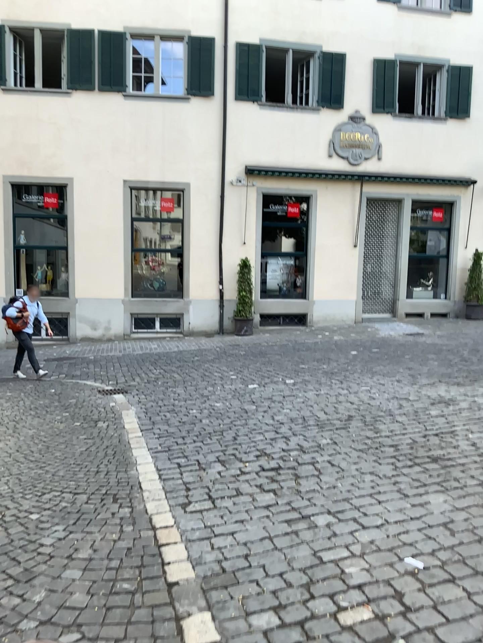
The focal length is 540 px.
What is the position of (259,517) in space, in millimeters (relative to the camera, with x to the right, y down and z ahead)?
(99, 1187, 3213)

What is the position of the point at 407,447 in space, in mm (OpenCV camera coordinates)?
(1360, 1052, 4418)

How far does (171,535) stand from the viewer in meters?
3.01

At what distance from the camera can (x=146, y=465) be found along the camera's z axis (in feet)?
14.0

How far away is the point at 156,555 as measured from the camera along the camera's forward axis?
278 cm

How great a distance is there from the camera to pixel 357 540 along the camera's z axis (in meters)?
2.86

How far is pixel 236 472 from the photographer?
13.2 ft

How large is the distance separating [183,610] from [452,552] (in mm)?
1364

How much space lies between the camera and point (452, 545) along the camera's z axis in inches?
109

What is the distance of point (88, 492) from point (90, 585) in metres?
1.24

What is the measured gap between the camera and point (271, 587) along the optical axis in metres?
2.45

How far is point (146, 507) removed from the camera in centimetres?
341

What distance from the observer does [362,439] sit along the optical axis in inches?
184

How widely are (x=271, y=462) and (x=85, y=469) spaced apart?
1444mm

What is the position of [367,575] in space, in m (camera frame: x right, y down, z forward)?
(0.59, 1.21, 2.53)
